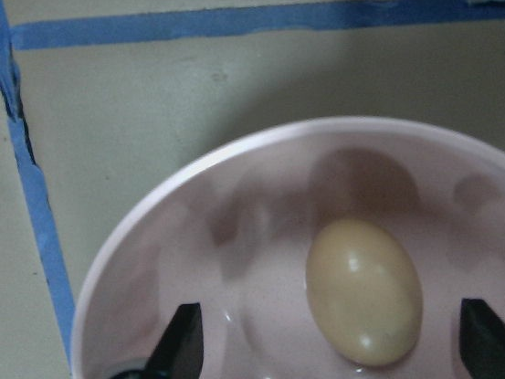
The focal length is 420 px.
The egg, left of the hand or right of it?
a: left b: right
b
How far left or right, up or down, and forward or back must the fingertips move to reach the pink bowl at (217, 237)?
a: 1.7in left; 1.1in up; 0.3in forward b: 1.7in right; 1.1in up; 0.3in forward c: 1.7in right; 1.1in down; 0.3in forward d: 1.7in left; 1.1in down; 0.3in forward
a
As viewed from the wrist camera, by how much is the egg above or below the gripper's line?
0.5in up
